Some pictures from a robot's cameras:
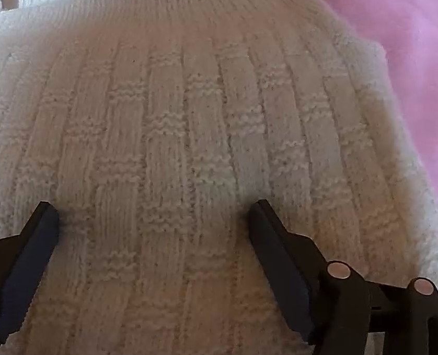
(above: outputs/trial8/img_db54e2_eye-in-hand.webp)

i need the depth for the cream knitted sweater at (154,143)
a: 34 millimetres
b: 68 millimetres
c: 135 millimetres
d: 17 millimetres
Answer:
c
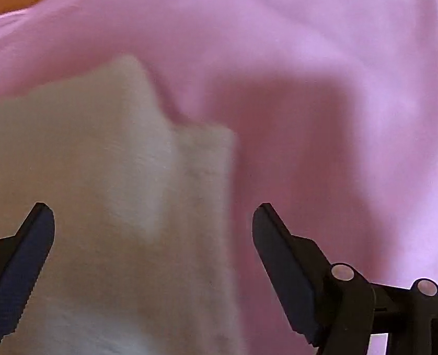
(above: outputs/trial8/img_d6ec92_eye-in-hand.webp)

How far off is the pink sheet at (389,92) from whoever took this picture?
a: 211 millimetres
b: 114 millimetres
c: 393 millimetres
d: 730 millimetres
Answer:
a
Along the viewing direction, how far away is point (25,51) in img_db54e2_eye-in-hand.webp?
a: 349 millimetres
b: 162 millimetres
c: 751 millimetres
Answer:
b
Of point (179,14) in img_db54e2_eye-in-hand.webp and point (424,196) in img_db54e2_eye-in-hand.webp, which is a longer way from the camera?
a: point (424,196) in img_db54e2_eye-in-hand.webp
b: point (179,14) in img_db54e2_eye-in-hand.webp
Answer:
b
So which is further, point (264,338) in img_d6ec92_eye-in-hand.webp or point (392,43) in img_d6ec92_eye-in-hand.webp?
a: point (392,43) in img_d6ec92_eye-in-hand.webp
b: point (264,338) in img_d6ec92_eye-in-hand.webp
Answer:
a
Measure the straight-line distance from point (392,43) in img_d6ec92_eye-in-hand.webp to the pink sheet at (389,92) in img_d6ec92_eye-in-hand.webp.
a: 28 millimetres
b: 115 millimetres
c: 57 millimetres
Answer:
c
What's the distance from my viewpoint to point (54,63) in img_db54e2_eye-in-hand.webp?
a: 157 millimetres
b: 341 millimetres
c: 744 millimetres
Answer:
a
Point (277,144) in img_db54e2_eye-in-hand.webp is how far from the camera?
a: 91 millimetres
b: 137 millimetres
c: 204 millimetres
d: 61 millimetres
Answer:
b
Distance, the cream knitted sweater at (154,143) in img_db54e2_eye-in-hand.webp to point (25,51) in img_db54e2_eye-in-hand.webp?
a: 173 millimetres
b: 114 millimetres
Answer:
b
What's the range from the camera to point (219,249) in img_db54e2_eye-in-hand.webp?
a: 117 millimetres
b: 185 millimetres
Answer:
a
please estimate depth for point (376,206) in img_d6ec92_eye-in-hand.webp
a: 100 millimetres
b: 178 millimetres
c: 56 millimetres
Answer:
b
